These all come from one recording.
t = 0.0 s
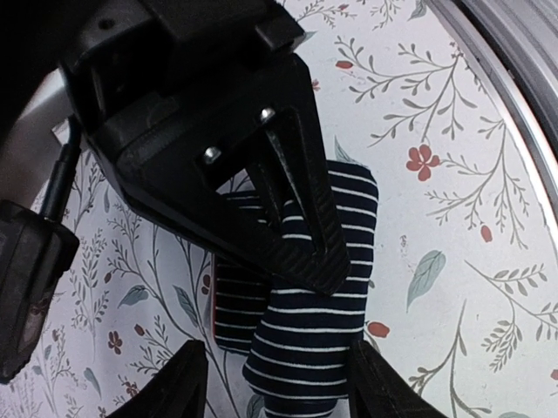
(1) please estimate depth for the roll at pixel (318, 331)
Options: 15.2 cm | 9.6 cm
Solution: 9.6 cm
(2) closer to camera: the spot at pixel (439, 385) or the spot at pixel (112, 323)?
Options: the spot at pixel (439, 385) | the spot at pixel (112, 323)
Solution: the spot at pixel (439, 385)
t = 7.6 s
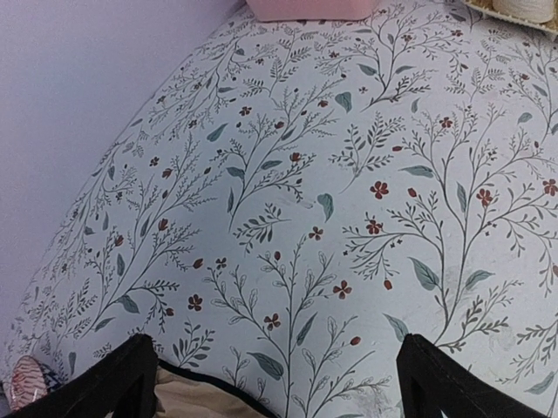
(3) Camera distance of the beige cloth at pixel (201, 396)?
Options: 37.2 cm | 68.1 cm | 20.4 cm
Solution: 20.4 cm
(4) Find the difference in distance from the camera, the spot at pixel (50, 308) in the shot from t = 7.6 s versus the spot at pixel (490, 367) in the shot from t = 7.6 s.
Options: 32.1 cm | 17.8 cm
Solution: 17.8 cm
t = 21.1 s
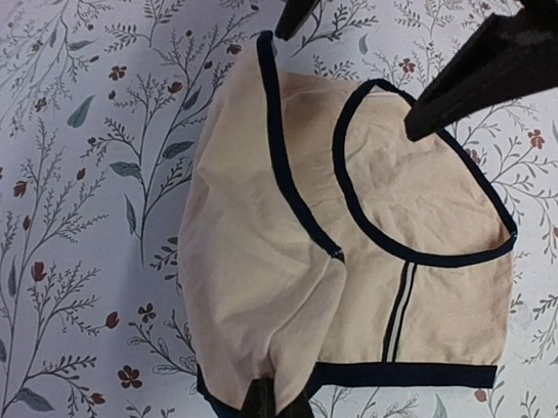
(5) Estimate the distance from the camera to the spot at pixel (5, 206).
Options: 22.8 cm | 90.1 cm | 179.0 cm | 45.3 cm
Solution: 22.8 cm
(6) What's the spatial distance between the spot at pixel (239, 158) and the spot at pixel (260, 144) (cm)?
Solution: 1.3 cm
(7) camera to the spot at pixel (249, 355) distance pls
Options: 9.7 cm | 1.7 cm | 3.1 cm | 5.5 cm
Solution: 9.7 cm
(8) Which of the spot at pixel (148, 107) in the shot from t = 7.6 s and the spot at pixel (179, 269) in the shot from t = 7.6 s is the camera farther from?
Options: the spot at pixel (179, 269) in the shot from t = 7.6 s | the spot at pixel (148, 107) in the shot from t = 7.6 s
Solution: the spot at pixel (148, 107) in the shot from t = 7.6 s
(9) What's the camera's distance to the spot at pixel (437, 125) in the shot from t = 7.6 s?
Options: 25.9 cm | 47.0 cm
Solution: 25.9 cm
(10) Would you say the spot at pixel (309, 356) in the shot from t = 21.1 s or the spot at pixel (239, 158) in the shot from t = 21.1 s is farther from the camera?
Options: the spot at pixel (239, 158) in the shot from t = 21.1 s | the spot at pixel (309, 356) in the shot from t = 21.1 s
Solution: the spot at pixel (239, 158) in the shot from t = 21.1 s
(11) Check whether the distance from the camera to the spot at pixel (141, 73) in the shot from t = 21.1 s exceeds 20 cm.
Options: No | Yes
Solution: Yes
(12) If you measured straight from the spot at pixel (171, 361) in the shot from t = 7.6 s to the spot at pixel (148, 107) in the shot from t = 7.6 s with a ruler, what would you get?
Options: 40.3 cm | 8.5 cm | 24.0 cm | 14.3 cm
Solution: 40.3 cm
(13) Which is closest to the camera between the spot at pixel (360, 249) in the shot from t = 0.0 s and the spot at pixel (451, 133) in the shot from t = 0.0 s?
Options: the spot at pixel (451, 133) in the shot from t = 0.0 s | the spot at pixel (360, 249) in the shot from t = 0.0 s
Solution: the spot at pixel (360, 249) in the shot from t = 0.0 s
